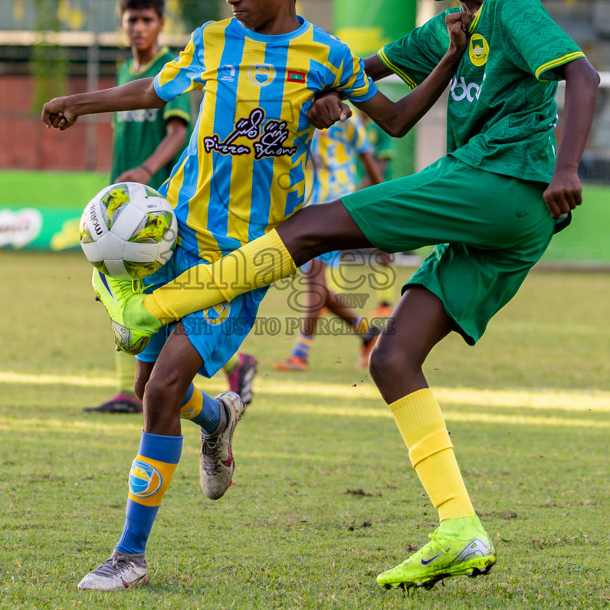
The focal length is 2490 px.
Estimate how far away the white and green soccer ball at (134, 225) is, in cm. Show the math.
Opposite edges: (79, 230), (177, 230)
Real span ≈ 26.9 cm
Apparent span = 177 - 79 = 98 px
Depth = focal length × real span / apparent span = 2490 × 26.9 / 98 = 683.5 cm
